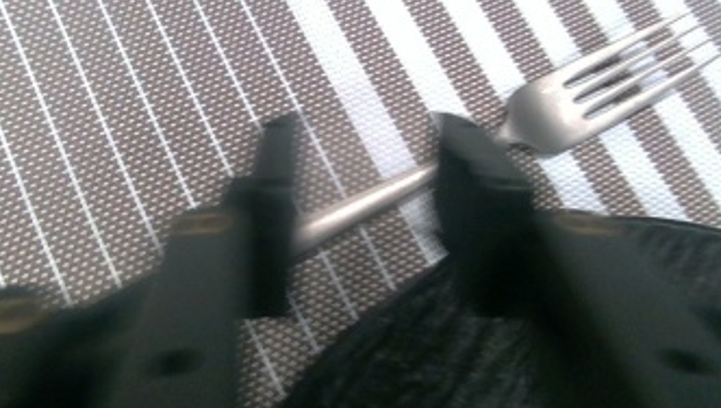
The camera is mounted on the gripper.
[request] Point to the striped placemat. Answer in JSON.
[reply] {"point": [40, 100]}
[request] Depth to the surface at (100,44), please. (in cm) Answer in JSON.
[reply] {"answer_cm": 12.9}
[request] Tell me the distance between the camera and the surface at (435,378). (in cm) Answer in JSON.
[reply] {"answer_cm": 10.8}
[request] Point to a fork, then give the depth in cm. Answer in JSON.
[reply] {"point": [528, 109], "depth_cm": 14.4}
